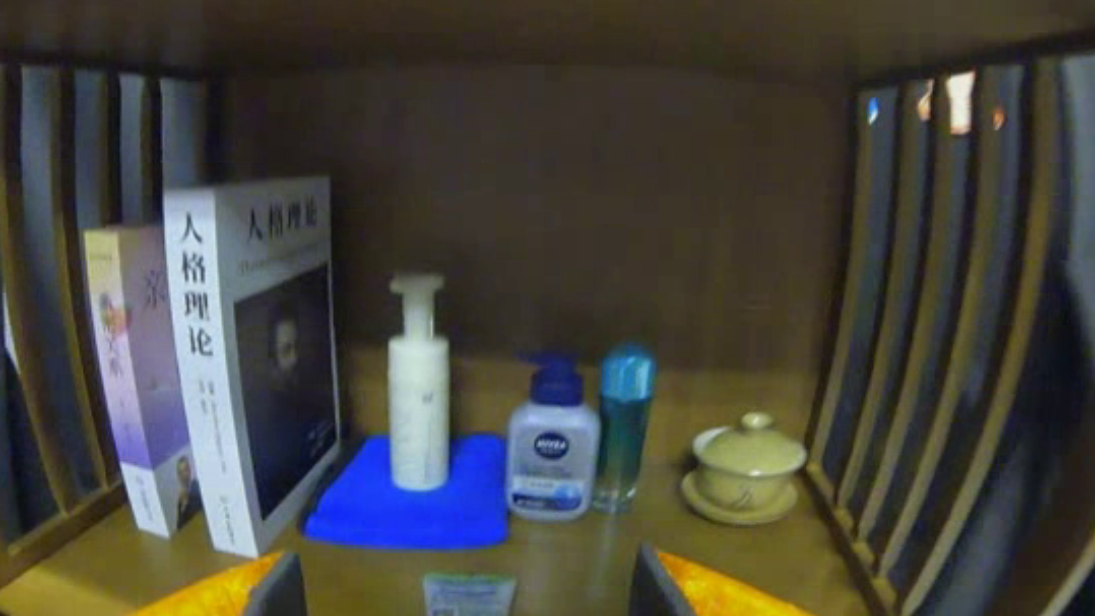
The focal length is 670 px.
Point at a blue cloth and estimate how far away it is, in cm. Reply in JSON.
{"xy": [449, 517], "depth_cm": 42.0}
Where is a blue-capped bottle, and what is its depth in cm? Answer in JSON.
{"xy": [630, 364], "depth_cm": 42.4}
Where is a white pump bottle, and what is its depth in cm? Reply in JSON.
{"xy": [423, 375], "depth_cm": 44.8}
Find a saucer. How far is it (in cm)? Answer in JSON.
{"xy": [720, 513], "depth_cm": 42.2}
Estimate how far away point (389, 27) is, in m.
0.349
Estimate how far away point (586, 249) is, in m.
0.508
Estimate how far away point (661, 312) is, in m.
0.508
